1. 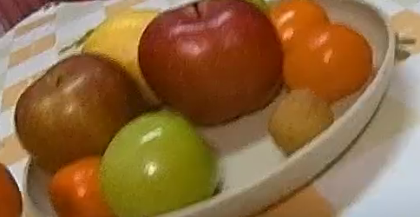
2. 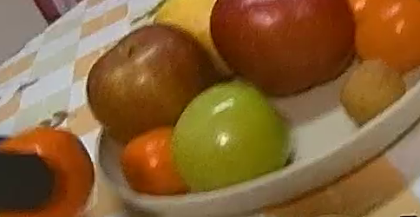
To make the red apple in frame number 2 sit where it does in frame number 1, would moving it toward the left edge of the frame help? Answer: Yes.
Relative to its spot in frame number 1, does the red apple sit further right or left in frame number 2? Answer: Right.
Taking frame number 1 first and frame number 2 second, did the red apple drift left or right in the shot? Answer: Right.
